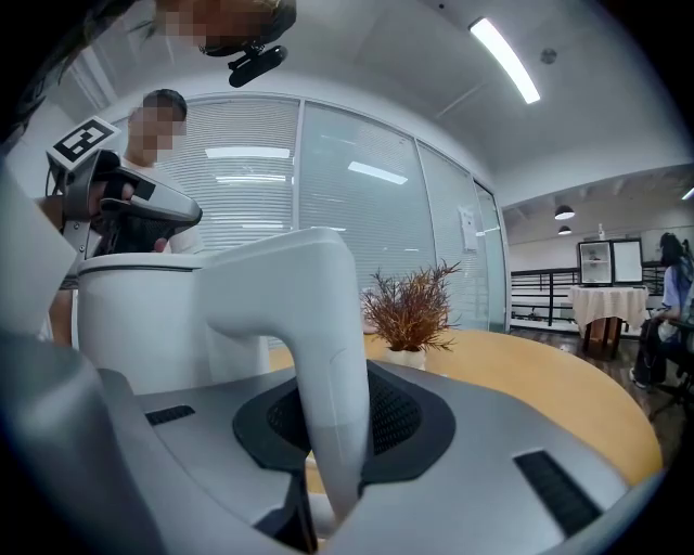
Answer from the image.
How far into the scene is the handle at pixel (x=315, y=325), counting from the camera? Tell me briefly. 59 millimeters.
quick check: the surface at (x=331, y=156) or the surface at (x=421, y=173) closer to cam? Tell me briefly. Going with the surface at (x=331, y=156).
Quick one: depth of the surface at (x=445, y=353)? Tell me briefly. The surface at (x=445, y=353) sits about 414 millimeters away.
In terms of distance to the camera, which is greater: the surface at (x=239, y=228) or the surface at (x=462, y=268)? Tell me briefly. The surface at (x=462, y=268) is deeper.
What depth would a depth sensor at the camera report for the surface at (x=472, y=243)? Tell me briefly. Depth: 1554 millimeters.
